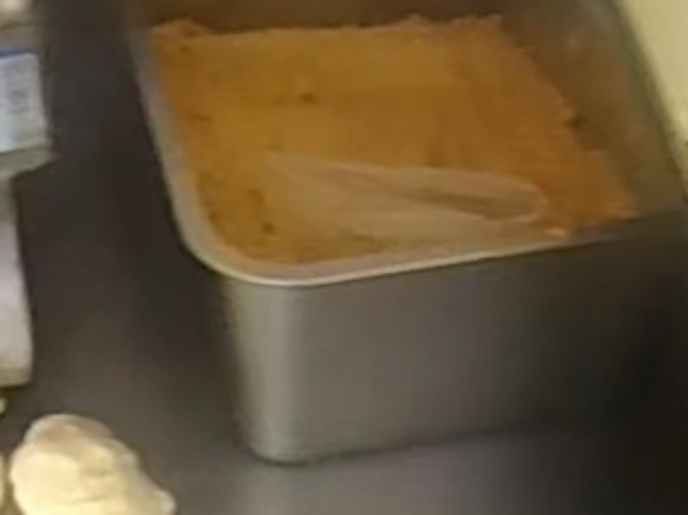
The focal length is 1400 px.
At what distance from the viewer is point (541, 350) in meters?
0.700

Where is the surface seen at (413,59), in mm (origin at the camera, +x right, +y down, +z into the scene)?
(42, -122, 865)

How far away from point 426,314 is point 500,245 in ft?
0.212

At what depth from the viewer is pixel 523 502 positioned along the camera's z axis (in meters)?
0.746

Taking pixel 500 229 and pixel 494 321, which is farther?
pixel 494 321

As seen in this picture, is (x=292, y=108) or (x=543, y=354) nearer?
(x=543, y=354)

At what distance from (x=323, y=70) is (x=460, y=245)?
0.252 m

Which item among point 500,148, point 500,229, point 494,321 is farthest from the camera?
point 500,148

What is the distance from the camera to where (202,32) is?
2.781ft

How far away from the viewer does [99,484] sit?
647 millimetres

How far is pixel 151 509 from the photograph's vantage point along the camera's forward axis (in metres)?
0.655

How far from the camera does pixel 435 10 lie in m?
0.902

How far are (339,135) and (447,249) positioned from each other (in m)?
0.186

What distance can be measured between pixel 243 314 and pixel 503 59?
30.5cm

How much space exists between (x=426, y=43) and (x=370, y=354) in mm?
279

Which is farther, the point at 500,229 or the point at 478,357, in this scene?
the point at 478,357

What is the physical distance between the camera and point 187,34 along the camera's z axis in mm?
838

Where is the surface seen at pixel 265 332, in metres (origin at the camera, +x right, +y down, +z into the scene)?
(-0.036, 0.035, 0.646)

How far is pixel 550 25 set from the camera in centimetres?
84.2

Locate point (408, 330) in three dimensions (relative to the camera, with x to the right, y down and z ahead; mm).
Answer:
(31, 34, 667)

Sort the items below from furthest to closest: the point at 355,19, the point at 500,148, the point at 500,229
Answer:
1. the point at 355,19
2. the point at 500,148
3. the point at 500,229

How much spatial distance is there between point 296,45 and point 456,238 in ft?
0.927

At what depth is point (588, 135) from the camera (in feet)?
2.608
